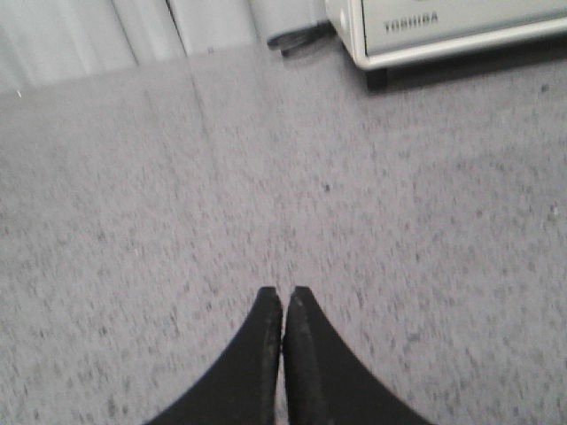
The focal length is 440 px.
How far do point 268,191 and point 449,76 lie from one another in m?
0.21

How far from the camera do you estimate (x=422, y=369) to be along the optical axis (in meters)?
0.16

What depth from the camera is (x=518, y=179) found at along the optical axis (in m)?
0.24

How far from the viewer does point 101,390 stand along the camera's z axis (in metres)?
0.18

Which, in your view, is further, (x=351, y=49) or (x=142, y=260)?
(x=351, y=49)

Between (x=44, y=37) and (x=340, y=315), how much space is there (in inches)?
25.17

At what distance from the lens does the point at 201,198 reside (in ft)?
0.95

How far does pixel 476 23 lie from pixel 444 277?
22.4cm

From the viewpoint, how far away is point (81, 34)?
0.63 meters

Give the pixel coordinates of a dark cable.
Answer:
(297, 36)

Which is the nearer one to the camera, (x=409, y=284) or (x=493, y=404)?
(x=493, y=404)

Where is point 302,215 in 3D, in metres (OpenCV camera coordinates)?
(0.011, 0.012, 0.251)

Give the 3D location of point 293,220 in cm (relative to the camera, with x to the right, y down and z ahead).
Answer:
(0.6, 1.4, 24.8)

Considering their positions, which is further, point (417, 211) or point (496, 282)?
point (417, 211)

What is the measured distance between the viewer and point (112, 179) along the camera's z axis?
1.121 feet

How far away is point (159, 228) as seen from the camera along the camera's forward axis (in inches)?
10.57

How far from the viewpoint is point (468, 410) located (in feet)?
0.47

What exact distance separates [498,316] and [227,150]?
0.765 feet
